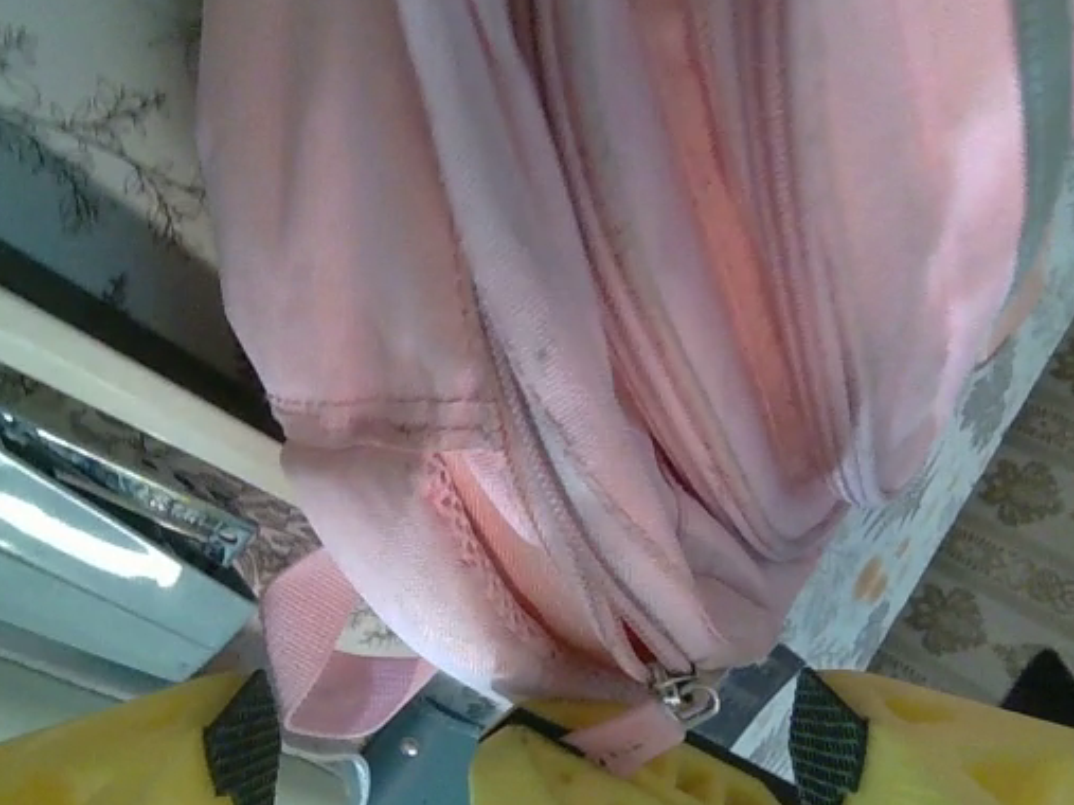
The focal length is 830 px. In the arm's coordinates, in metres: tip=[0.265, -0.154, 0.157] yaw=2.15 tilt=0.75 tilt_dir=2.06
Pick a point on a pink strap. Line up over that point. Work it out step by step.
Pink strap: pixel (346, 666)
Going straight down, the gripper lands at: (172, 402)
Offset right in the picture ≈ 0.029 m
Offset up in the picture ≈ -0.098 m
Picture right, in the arm's axes = (cos(yaw), sin(yaw)) = (cos(2.15), sin(2.15)) = (-0.547, 0.837)
Picture up, in the arm's axes = (-sin(yaw), cos(yaw)) = (-0.837, -0.547)
Move = offset right × picture right + offset up × picture up = 0.029 × (-0.547, 0.837) + (-0.098) × (-0.837, -0.547) = (0.066, 0.078) m
Target = tip + move = (0.265, -0.154) + (0.066, 0.078) = (0.331, -0.076) m
Length of the move = √(0.066² + 0.078²) = 0.102 m
Lined up before the move (within 0.02 m)? 0.102 ≥ 0.02, so no
